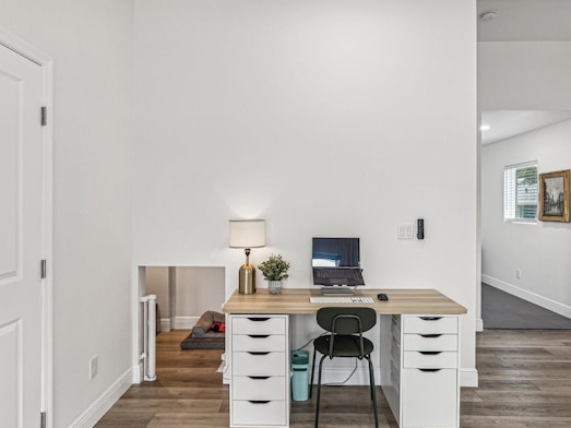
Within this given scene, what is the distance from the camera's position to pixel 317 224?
3.37 metres

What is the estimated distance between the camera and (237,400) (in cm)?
272

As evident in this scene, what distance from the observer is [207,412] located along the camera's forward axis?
293 cm

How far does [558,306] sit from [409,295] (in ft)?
12.0

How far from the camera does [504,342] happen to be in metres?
4.43

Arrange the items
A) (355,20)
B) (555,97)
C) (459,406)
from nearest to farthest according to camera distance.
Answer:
(459,406) → (355,20) → (555,97)

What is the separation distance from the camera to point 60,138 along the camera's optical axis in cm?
235

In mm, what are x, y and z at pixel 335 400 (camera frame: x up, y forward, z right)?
(-1311, 3119, 355)

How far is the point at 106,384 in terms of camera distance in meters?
2.94

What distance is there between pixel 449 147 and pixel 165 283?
3.12 m

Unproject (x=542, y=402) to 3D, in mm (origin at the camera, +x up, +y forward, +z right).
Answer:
(-1304, 3053, 1778)

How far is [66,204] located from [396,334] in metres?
2.17

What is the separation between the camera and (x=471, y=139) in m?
3.30

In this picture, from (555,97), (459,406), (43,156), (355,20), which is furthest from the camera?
(555,97)

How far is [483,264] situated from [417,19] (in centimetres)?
605

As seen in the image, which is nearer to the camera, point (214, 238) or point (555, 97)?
point (214, 238)

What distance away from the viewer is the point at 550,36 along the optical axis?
14.6 ft

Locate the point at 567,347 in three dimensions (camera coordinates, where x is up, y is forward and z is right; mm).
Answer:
(-1281, 4215, 2701)

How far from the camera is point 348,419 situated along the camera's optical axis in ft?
9.26

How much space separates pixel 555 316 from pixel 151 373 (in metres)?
4.89

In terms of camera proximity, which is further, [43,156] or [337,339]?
[337,339]

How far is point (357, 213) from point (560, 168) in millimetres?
3914

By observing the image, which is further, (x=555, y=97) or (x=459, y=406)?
(x=555, y=97)
